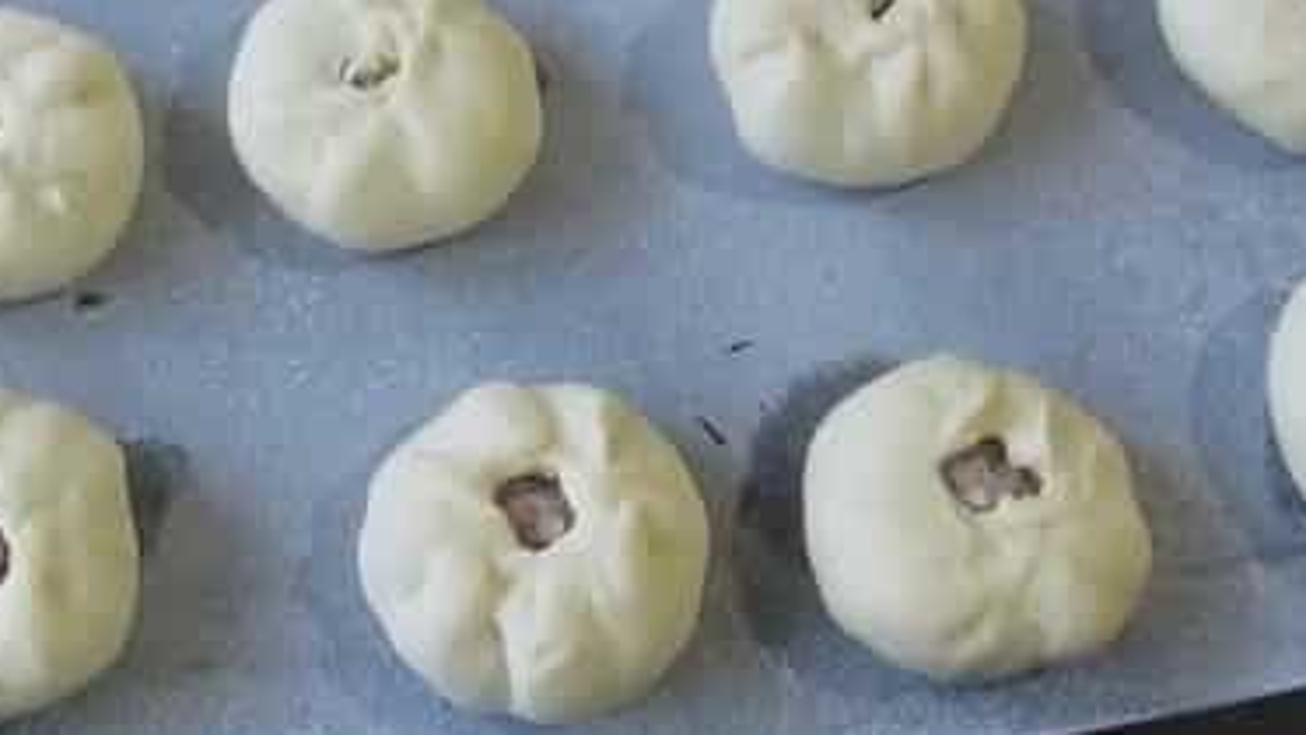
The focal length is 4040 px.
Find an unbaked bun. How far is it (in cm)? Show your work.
Position in the image: (537, 554)
Endpoints: (369, 509), (702, 596)
Apparent span = √((702 − 369)² + (596 − 509)²) = 344 px
Physical span ≈ 6.9 cm
Depth = focal length × physical span ÷ apparent span = 4040 × 6.9 ÷ 344 = 81.0 cm
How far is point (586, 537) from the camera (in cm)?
80.7
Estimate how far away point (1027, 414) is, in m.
0.825
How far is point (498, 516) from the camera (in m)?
0.811
